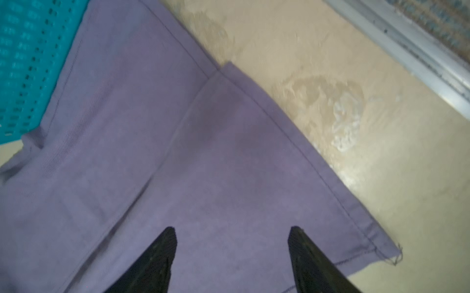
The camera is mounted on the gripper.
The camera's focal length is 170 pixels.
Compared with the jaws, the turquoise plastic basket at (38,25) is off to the left.
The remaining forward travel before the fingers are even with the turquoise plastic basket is 5 inches.
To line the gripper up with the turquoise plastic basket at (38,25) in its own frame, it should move 8 inches left and 5 inches up.
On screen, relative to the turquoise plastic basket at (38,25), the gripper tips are lower.
